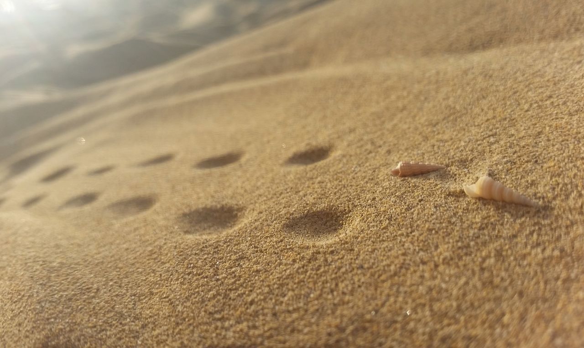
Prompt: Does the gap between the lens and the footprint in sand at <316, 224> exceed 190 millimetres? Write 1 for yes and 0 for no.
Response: 0

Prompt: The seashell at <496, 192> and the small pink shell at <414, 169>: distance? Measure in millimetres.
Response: ~31 millimetres.

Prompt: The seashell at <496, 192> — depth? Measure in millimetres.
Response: ~128 millimetres.

